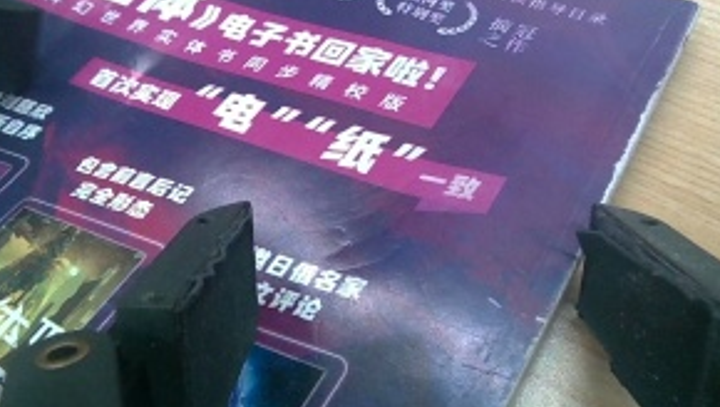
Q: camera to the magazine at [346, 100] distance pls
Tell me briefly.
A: I'd estimate 5.2 in.
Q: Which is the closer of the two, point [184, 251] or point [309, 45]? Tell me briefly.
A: point [184, 251]
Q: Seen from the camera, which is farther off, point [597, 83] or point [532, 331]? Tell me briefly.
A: My answer is point [597, 83].
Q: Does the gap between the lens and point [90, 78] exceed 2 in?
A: Yes.
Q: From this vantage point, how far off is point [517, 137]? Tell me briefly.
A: It's 4.6 in away.
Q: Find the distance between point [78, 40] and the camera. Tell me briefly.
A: Roughly 5.9 in.
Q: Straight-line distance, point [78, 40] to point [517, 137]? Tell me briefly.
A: approx 4.8 in
